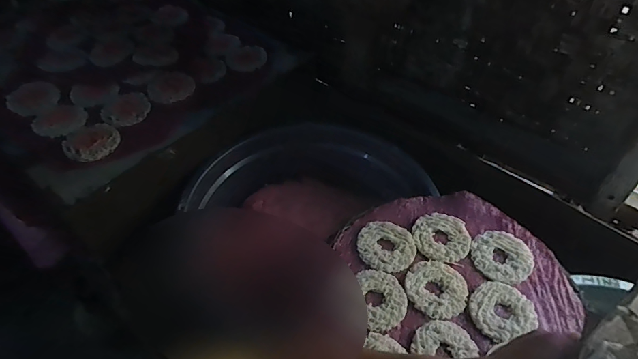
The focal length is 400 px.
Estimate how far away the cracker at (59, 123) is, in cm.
65.2
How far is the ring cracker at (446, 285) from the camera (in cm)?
53.7
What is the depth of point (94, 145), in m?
0.615
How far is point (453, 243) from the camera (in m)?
0.590
